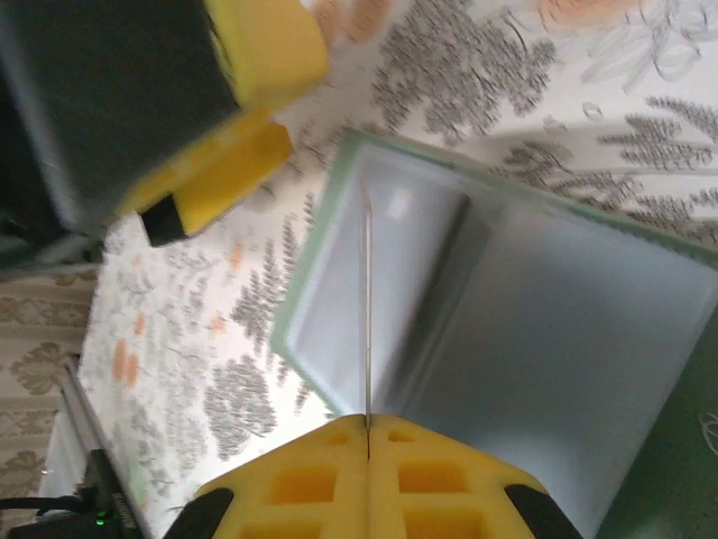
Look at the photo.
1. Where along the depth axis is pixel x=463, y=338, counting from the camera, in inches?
Looks like 5.0in.
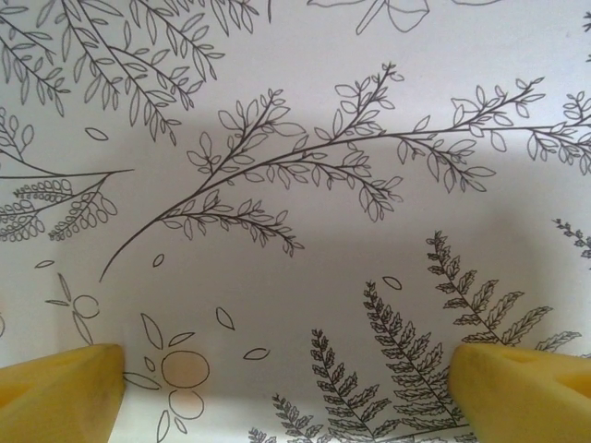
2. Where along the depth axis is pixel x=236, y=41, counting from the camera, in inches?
Looks like 3.2in.
